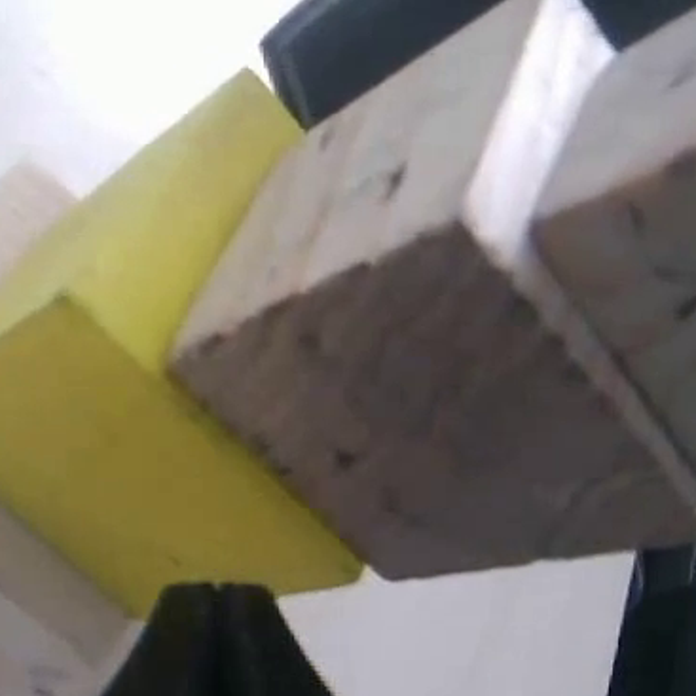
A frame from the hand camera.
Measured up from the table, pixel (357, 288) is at 17 cm.
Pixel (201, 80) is 0 cm above the table.
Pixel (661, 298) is 19 cm above the table.
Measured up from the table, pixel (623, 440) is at 18 cm.
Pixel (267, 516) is 13 cm above the table.
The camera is 23 cm above the table.
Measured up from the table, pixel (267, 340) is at 15 cm.
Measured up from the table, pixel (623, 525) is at 18 cm.
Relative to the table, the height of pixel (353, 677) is 0 cm.
